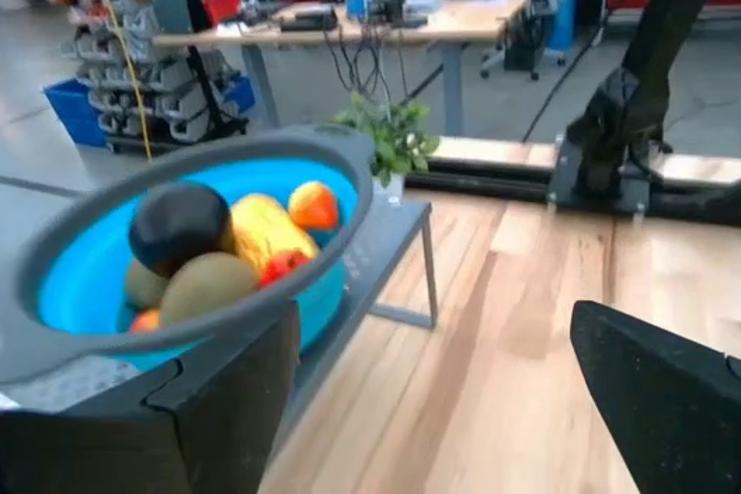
remaining stroke from the jaw tips to the blue collapsible bowl located at (330, 156): 209mm
TCP line-up move for the blue collapsible bowl located at (330, 156): Left: 56mm; up: 8mm
the yellow oblong fruit located at (268, 233) left or right of hand: Left
sideways move to the black round fruit located at (180, 228): Left: 126mm
gripper advance needed to reach the black round fruit located at (180, 228): 132mm
